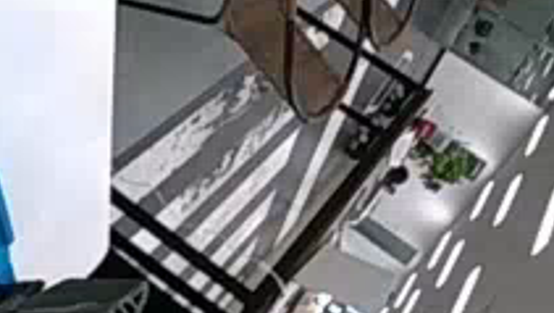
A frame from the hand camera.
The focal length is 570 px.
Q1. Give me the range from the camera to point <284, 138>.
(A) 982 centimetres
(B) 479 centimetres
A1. (B) 479 centimetres

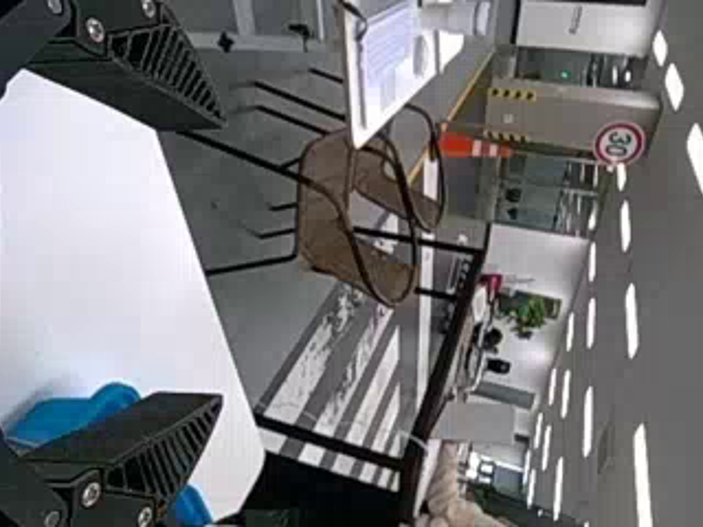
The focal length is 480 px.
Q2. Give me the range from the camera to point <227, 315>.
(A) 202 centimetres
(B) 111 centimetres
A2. (A) 202 centimetres

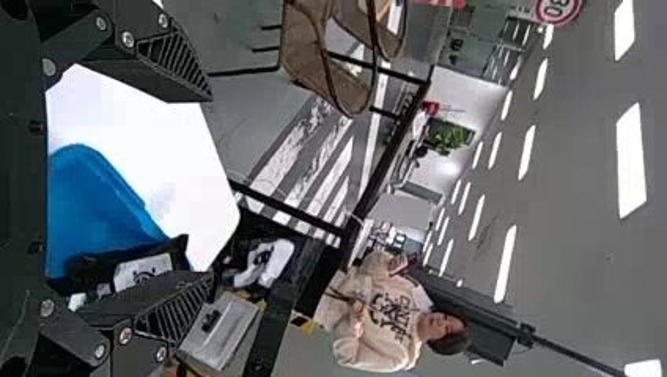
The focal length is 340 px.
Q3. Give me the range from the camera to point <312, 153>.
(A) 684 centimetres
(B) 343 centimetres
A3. (B) 343 centimetres

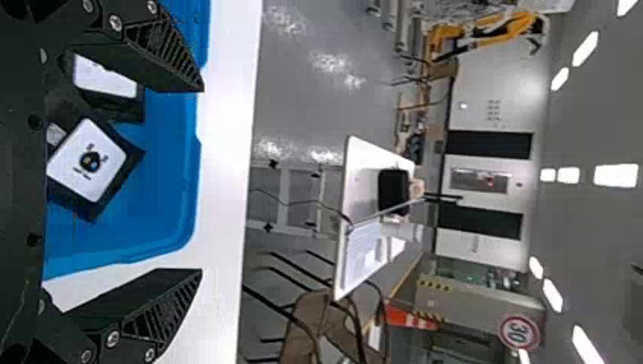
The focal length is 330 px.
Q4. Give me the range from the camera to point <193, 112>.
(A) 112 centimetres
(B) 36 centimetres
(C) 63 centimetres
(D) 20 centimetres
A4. (B) 36 centimetres

